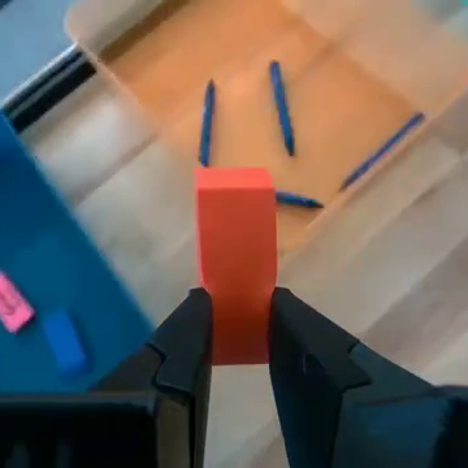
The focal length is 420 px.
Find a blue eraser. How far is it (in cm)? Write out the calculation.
Location: (61, 342)
Edge pixels: (52, 314), (79, 375)
Size in pixels = sqrt((79 - 52)**2 + (375 - 314)**2) = 67 px
Actual size ~ 5.0 cm
Distance = focal length * actual size / size in pixels = 420 * 5.0 / 67 = 31.3 cm
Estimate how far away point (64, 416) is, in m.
0.04
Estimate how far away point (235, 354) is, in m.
0.10
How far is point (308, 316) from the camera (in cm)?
8.9
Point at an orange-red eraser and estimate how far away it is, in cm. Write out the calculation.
Location: (237, 248)
Edge pixels: (235, 168), (239, 363)
Size in pixels = sqrt((239 - 235)**2 + (363 - 168)**2) = 195 px
Actual size ~ 4.6 cm
Distance = focal length * actual size / size in pixels = 420 * 4.6 / 195 = 9.9 cm
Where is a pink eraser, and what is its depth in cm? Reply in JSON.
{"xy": [9, 303], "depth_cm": 32.8}
